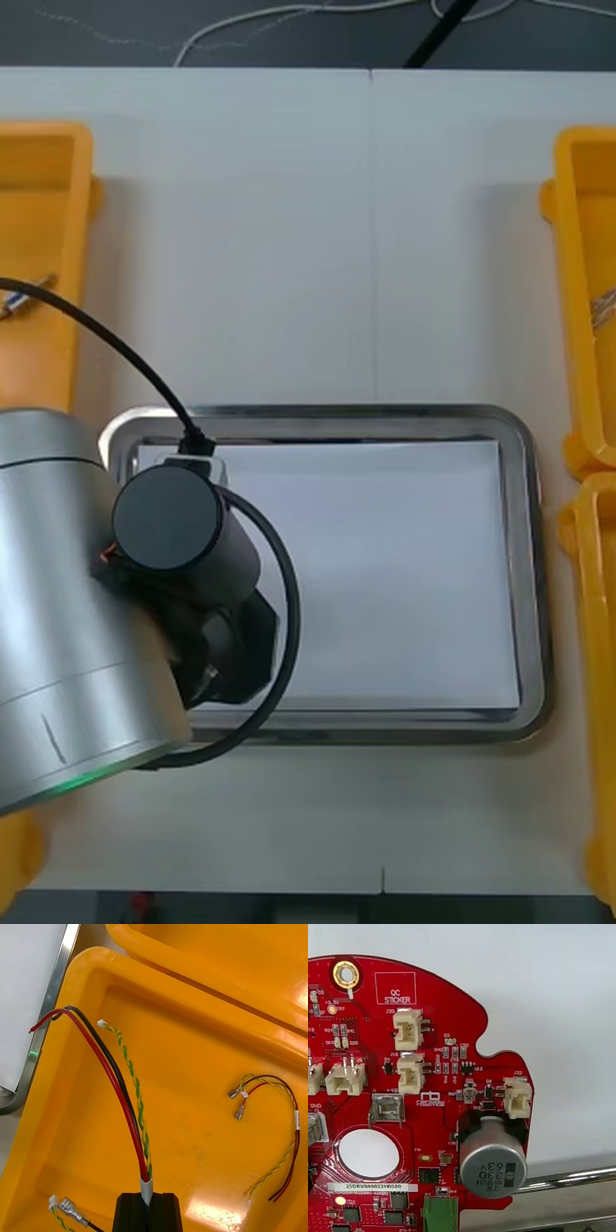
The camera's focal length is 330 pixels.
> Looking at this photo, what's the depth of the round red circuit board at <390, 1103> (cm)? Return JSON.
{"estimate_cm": 9.9}
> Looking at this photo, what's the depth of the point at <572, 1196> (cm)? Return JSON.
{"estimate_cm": 19.4}
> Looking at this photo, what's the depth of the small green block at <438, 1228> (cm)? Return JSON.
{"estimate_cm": 10.0}
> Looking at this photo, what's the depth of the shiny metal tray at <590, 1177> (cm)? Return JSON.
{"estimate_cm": 20.0}
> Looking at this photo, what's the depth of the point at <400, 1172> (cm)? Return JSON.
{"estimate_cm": 10.9}
